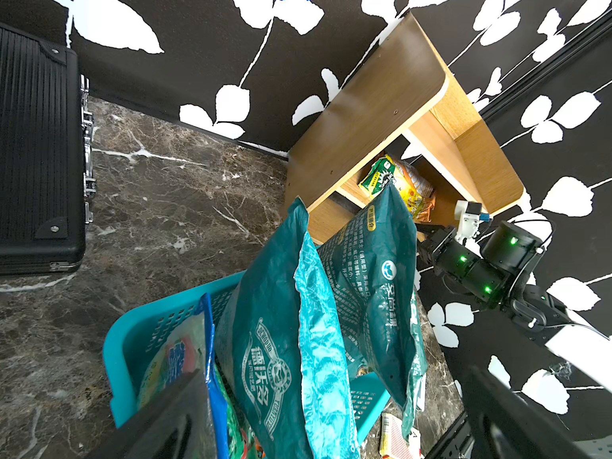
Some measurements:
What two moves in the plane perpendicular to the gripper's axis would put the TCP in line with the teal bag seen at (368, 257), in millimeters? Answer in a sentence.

You'd move 25mm to the right and 23mm down.

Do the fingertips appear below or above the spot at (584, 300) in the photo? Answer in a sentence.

In the photo, the fingertips are below the spot at (584, 300).

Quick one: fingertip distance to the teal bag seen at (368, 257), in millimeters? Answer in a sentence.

That's about 122mm.

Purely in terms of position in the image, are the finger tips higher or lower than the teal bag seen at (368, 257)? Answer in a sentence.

In the image, the finger tips appear lower than the teal bag seen at (368, 257).

